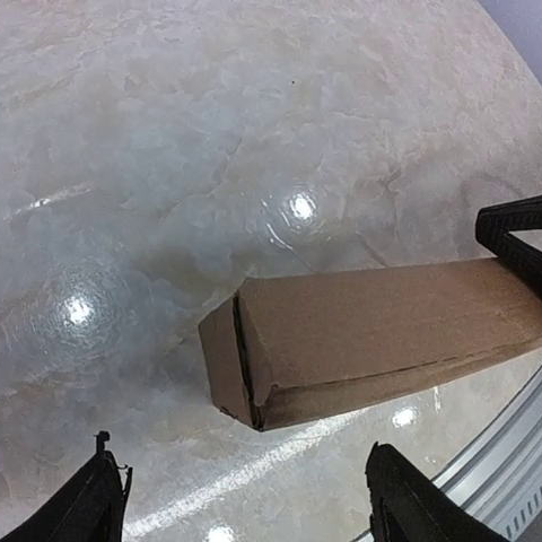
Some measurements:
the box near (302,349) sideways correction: right by 0.7 inches
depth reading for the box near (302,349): 4.9 inches
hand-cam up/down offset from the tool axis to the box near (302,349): up by 0.4 inches
